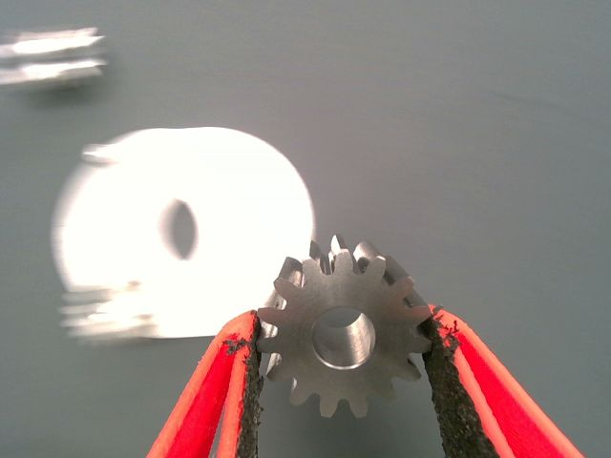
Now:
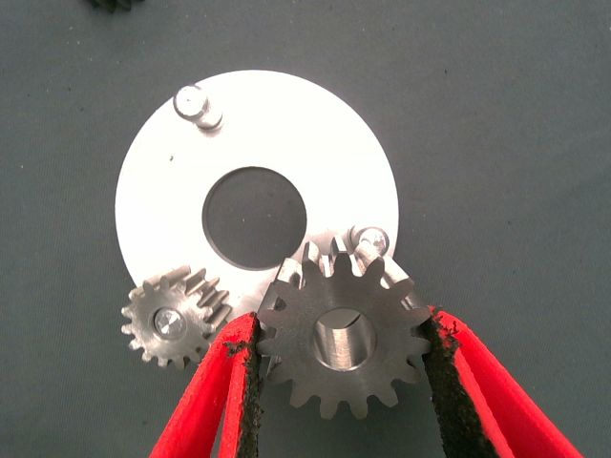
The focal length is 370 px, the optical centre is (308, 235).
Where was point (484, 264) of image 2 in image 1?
[382, 237]
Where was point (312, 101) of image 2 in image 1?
[237, 139]
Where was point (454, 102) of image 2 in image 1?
[338, 126]
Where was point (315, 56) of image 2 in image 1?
[237, 109]
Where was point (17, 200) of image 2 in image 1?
[28, 241]
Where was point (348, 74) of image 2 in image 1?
[262, 118]
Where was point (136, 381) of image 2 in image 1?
[128, 373]
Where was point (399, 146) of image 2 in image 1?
[305, 161]
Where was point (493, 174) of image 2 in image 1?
[375, 171]
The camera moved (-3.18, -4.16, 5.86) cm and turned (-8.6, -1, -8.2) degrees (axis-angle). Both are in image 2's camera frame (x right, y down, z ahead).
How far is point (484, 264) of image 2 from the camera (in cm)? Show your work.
Match in image 1: (382, 237)
Lens distortion: small
Without the rotation = (382, 237) rotated by (8.6, 1, 8.2) degrees = (392, 192)
Parallax in x = 392 - 484 = -92 px
Pixels from centre = 392 - 308 = 84 px
Depth = (focal length × move right - pixels from centre × move ahead) / parallax = (370 × (-3.18) - 84 × 5.86) / (-92) = (-1176.6 - 492.24) / (-92) = -1668.84 / (-92) = 18.1 cm
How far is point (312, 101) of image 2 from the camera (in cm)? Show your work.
Match in image 1: (237, 139)
Lens distortion: small
Without the rotation = (237, 139) rotated by (8.6, 1, 8.2) degrees = (259, 68)
Parallax in x = 259 - 312 = -53 px
Pixels from centre = 259 - 308 = -49 px
Depth = (focal length × move right - pixels from centre × move ahead) / parallax = (370 × (-3.18) - (-49) × 5.86) / (-53) = (-1176.6 - (-287.14)) / (-53) = -889.46 / (-53) = 16.8 cm
